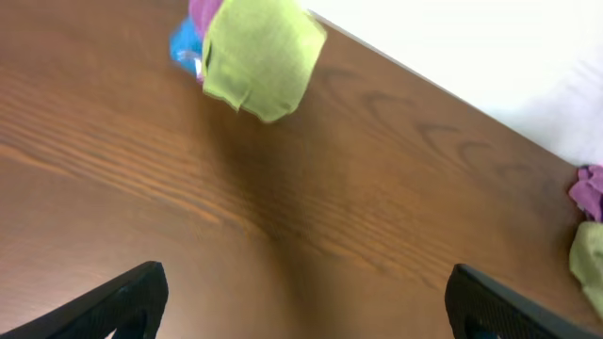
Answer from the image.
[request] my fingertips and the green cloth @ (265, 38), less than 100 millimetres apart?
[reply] No.
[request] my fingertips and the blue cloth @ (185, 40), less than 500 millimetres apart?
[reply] Yes.
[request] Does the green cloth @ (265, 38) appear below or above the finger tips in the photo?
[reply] Above.
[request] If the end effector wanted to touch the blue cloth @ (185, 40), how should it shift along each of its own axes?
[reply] 144 millimetres to the left, 51 millimetres up, 329 millimetres forward.
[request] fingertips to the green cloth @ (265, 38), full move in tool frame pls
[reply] 43 millimetres to the left, 55 millimetres up, 298 millimetres forward.
